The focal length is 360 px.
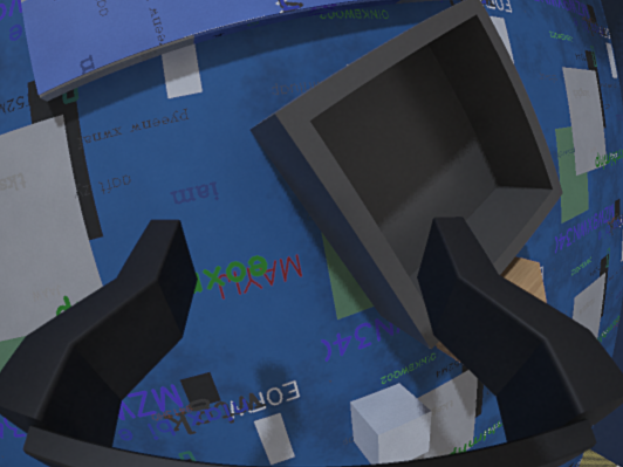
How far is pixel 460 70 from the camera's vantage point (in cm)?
15.9

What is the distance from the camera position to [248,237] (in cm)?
15.1

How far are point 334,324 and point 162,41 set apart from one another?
0.479ft

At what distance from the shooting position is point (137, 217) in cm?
13.4

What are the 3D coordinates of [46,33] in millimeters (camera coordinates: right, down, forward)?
(-103, -76, 100)

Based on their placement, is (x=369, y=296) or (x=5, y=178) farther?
(x=369, y=296)

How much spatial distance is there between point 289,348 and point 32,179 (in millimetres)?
136

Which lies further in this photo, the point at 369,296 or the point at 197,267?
the point at 369,296

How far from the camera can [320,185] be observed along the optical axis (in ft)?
0.384

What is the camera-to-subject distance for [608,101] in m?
0.243

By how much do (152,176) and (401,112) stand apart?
115 mm

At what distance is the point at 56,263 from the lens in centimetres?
12.4

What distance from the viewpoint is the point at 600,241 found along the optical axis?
260mm

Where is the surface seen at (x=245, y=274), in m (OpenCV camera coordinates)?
(-0.028, 0.018, 0.153)

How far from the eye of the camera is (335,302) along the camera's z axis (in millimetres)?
170

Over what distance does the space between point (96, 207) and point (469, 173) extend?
18.2cm
